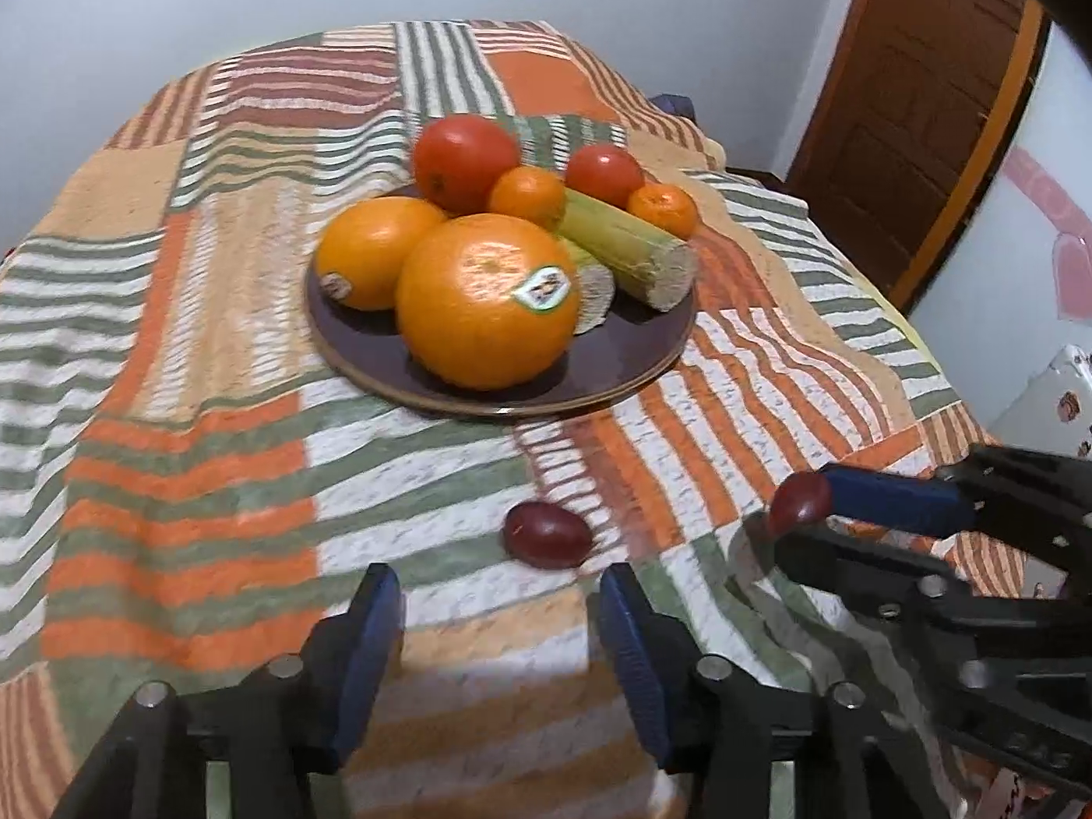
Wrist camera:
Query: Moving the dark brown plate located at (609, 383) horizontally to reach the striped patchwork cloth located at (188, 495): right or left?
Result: Left
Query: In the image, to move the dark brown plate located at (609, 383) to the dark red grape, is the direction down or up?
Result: Down
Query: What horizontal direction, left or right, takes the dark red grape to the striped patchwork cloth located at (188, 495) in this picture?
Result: Left
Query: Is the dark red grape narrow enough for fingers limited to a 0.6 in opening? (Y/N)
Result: N
